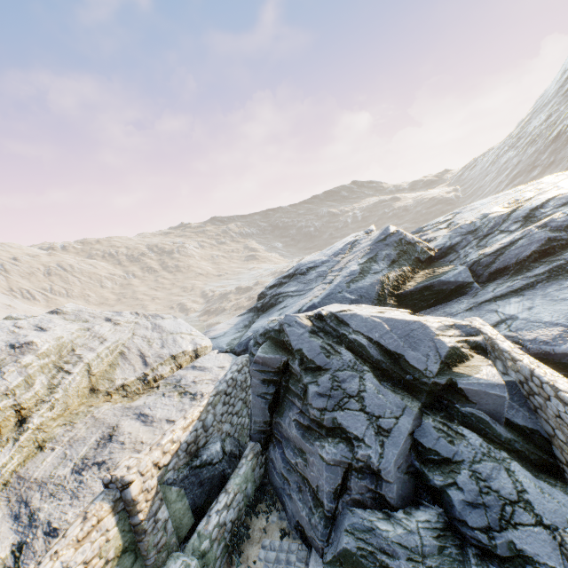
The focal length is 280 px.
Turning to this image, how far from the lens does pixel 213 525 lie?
21.9 ft

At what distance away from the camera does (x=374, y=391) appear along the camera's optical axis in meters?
6.86

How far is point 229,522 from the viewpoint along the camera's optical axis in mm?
7164

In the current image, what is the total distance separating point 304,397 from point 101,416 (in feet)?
23.8

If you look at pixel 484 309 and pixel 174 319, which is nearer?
pixel 484 309

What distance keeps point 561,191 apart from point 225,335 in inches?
737

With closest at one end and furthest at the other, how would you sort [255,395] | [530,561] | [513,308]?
[530,561] → [255,395] → [513,308]

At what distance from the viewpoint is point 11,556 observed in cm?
562

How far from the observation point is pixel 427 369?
7.02 m

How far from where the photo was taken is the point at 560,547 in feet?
15.8

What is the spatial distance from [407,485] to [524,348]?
17.7 feet

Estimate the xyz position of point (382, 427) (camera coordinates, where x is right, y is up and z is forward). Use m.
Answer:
(2.19, -3.17, 6.27)

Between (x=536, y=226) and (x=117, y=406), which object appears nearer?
(x=117, y=406)

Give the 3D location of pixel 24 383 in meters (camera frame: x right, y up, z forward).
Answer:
(-9.05, -3.48, 9.90)

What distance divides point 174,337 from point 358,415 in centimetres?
1152

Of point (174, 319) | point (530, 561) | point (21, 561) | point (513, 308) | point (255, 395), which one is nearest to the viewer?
point (530, 561)

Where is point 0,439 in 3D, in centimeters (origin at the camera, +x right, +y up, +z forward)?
(-821, -451, 823)

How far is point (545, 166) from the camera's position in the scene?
7238cm

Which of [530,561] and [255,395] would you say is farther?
[255,395]

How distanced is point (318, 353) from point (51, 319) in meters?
14.7

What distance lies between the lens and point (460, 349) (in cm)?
755

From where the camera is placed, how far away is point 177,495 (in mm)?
6898

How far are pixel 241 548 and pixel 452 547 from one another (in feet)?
15.6
